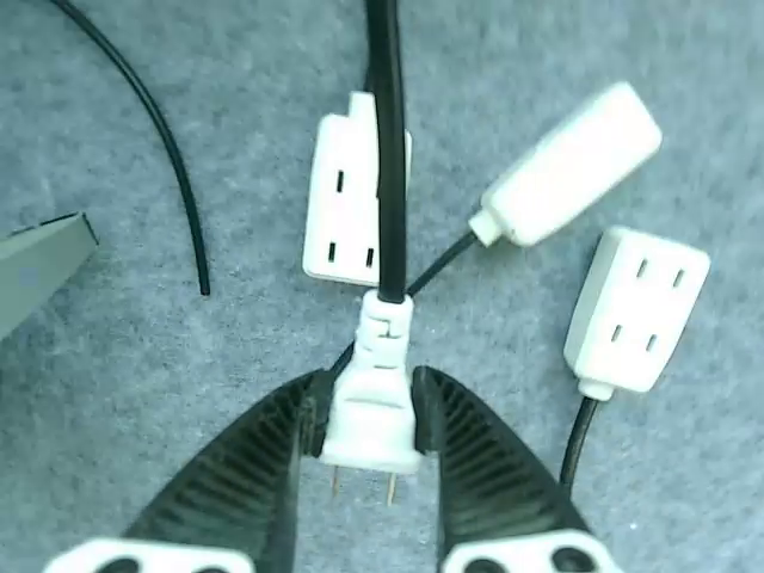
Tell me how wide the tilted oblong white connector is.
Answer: 0.9 inches
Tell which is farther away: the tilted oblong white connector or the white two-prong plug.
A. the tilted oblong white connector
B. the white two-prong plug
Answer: A
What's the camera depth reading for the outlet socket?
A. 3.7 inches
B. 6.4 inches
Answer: B
